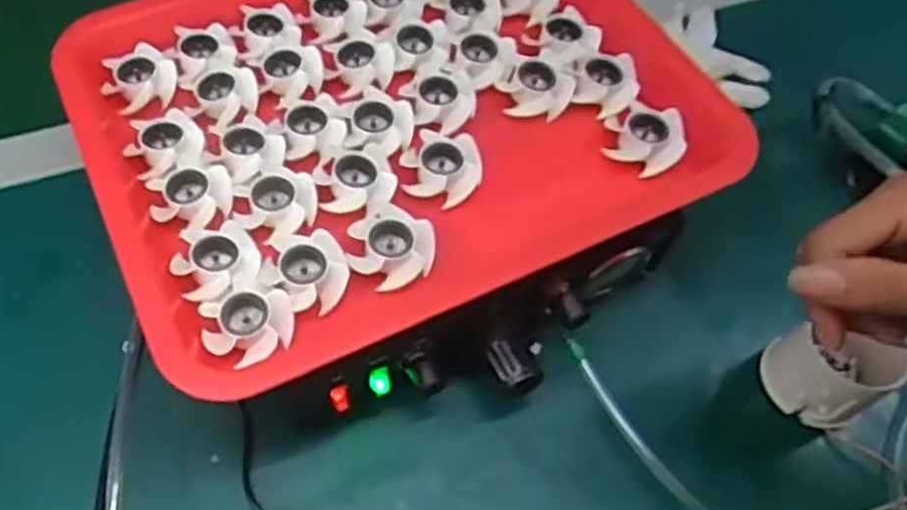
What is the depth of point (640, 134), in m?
0.431
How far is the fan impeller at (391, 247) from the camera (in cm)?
39.8
